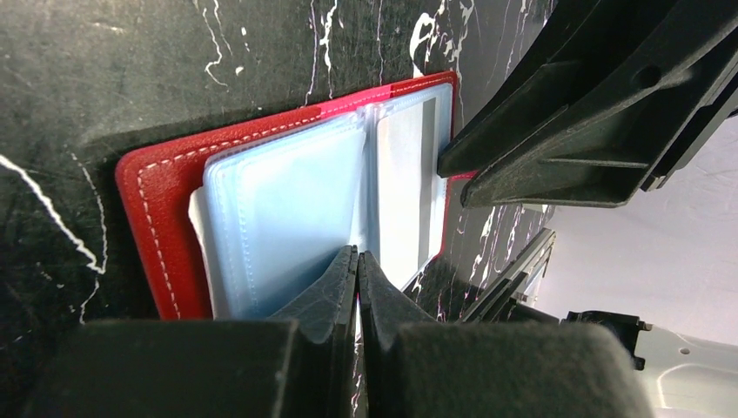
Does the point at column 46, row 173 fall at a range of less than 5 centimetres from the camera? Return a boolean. False
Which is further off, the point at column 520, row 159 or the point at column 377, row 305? point at column 520, row 159
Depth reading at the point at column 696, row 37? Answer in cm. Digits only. 12.3
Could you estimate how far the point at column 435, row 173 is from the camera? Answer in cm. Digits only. 18.9
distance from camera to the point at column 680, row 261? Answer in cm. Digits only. 57.0
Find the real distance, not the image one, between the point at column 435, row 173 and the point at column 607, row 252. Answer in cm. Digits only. 58.9
